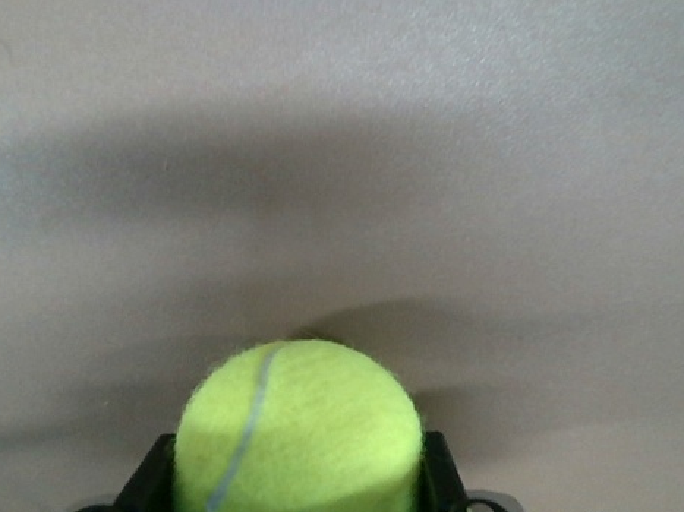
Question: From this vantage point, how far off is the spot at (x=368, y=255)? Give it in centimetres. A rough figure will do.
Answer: approximately 17 cm

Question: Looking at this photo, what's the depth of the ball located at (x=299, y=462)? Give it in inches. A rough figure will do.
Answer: approximately 5 in

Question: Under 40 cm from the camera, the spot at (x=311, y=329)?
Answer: yes

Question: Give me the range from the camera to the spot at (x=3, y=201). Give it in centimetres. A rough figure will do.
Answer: approximately 17 cm

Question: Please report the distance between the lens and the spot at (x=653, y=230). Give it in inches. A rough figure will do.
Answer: approximately 7 in

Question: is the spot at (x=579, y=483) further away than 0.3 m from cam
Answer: no

